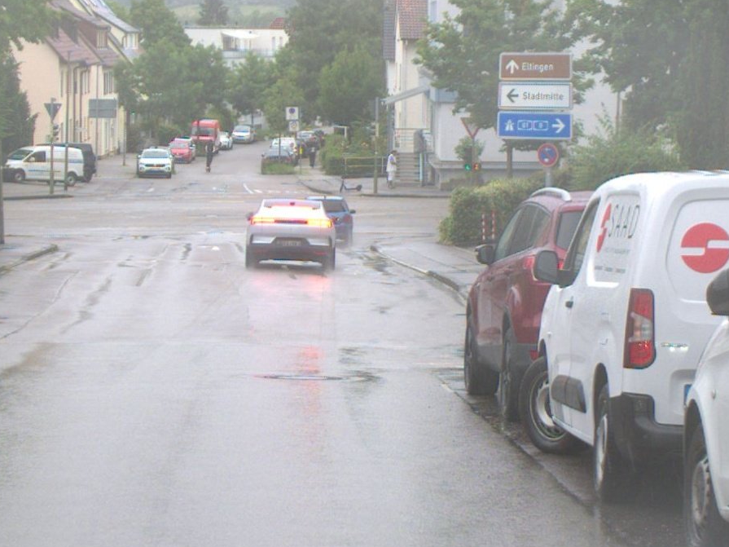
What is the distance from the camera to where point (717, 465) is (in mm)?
12676

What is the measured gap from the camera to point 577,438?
1780 cm

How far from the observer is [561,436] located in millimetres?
17850

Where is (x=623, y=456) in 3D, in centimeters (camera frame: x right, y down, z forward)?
(140, 98, 1519)

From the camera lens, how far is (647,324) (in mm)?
14584

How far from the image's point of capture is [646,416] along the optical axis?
47.5 ft

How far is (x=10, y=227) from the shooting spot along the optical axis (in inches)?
3092

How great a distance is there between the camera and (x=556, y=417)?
17857 mm

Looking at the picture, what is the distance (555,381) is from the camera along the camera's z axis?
17.8 metres

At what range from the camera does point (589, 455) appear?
14493 mm
